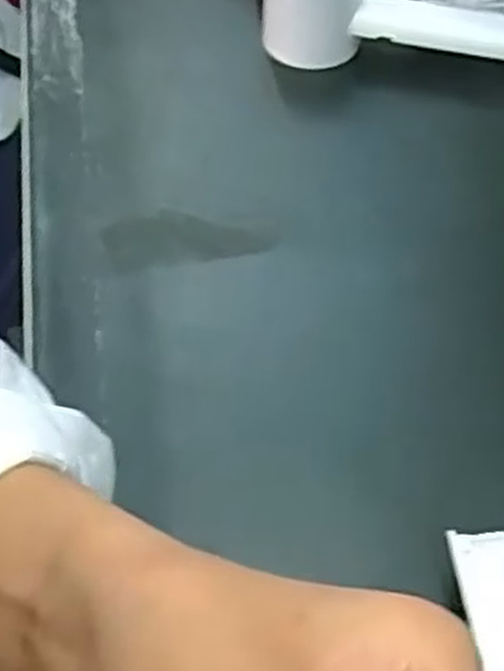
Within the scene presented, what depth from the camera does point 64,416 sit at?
0.350m

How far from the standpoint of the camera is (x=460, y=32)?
50.0cm

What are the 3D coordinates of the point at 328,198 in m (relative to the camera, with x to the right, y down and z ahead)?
(0.039, -0.070, 0.457)

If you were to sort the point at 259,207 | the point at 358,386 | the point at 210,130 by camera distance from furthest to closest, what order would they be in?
the point at 210,130 > the point at 259,207 > the point at 358,386

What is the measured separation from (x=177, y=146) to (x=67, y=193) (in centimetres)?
6.6

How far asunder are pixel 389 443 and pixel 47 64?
293 millimetres

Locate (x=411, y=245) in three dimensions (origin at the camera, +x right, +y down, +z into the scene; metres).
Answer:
(0.079, -0.045, 0.443)

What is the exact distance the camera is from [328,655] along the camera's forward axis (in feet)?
0.599

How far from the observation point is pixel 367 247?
0.440 m

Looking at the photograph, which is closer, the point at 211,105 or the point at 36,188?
the point at 36,188

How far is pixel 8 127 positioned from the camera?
810 mm

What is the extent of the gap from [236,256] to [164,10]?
22.7cm

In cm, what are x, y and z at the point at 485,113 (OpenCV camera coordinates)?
(13.2, -12.6, 49.8)

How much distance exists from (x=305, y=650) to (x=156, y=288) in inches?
10.01

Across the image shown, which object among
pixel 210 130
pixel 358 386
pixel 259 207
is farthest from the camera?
pixel 210 130

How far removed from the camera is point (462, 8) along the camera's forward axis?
0.512 metres

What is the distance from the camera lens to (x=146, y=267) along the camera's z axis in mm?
427

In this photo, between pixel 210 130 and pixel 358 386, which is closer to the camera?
pixel 358 386

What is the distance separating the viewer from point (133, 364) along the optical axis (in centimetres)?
39.7

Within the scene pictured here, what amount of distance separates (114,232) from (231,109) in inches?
4.69

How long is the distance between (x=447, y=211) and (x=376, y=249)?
0.045m

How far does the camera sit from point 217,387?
402 mm

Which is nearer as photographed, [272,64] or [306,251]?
[306,251]
